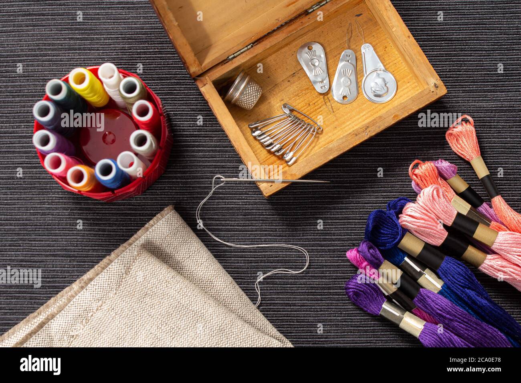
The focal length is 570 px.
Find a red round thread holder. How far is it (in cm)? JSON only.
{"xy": [108, 140], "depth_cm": 45.6}
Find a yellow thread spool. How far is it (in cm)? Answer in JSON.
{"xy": [88, 87], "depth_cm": 41.4}
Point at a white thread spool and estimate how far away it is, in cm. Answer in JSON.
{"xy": [111, 82], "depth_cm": 41.4}
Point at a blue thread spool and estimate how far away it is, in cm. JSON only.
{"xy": [51, 117], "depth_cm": 41.3}
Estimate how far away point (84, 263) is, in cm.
49.2
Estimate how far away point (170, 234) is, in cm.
47.1
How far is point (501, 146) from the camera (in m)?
0.494
